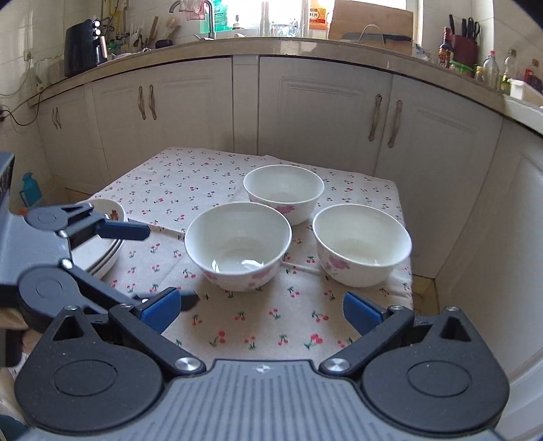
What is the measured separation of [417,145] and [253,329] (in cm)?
67.1

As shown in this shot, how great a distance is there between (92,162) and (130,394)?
4.811 ft

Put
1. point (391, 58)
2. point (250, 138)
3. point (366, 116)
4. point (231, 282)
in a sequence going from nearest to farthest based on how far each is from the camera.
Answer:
point (231, 282) → point (391, 58) → point (366, 116) → point (250, 138)

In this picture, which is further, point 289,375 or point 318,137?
point 318,137

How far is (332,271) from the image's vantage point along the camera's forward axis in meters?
0.250

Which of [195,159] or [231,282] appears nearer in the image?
[231,282]

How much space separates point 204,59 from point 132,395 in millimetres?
851

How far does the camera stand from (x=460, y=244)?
676 millimetres

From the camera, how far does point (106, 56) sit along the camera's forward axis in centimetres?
81.5

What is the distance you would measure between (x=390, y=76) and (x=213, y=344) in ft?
2.323

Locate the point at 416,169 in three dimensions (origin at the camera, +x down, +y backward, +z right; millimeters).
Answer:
(-188, -633, 455)

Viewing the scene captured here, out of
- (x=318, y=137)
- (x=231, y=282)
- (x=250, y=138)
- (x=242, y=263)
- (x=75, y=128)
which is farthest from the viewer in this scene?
(x=75, y=128)

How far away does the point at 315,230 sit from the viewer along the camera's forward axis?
0.869 feet

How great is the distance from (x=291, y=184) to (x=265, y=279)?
7.26 inches

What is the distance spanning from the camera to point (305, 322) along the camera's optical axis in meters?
0.229

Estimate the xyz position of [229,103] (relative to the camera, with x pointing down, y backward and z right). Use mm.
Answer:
(-407, -723, -106)

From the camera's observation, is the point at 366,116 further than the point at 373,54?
Yes

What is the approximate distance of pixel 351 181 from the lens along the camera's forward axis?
1.479 ft

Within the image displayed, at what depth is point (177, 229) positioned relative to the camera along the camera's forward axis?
33.1 centimetres

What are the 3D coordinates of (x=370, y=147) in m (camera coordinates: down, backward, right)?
(-0.249, -0.659, 0.312)

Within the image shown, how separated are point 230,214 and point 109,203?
192 millimetres

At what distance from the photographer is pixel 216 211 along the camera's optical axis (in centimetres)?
28.7

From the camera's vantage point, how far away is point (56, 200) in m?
1.280
